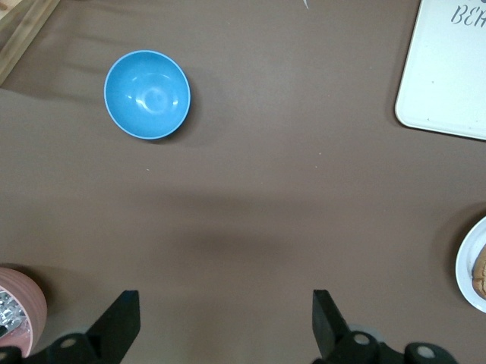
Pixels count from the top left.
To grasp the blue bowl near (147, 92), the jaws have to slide left.
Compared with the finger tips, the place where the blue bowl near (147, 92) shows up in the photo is higher.
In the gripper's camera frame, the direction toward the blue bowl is up.
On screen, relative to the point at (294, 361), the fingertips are higher.
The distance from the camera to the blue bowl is 49.3 cm.
